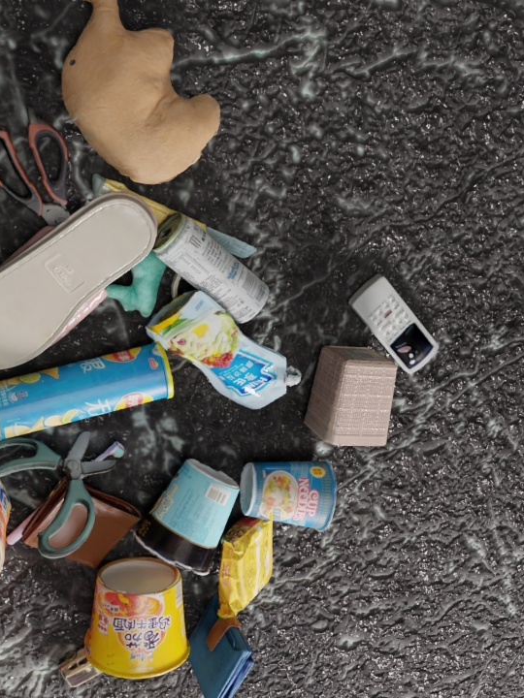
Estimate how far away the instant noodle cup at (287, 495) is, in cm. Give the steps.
Opposite edges: (239, 495), (336, 495)
Physical span ≈ 12.9 cm
Span in the image = 336 - 239 = 97 px
Focal length ≈ 890 px
Distance = focal length × physical span / span in the image = 890 × 12.9 / 97 = 118.4 cm
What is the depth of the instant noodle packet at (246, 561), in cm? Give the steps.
Opposite edges: (243, 517), (238, 613)
Physical span ≈ 13.1 cm
Span in the image = √((243 - 238)² + (613 - 517)²) = 96 px
Distance = focal length × physical span / span in the image = 890 × 13.1 / 96 = 121.4 cm
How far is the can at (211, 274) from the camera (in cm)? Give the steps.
Opposite edges: (160, 224), (259, 312)
Physical span ≈ 15.5 cm
Span in the image = √((259 - 160)² + (312 - 224)²) = 132 px
Distance = focal length × physical span / span in the image = 890 × 15.5 / 132 = 104.5 cm
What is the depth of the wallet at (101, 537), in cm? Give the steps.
Opposite edges: (22, 541), (140, 513)
Physical span ≈ 15.3 cm
Span in the image = √((140 - 22)² + (541 - 513)²) = 121 px
Distance = focal length × physical span / span in the image = 890 × 15.3 / 121 = 112.5 cm
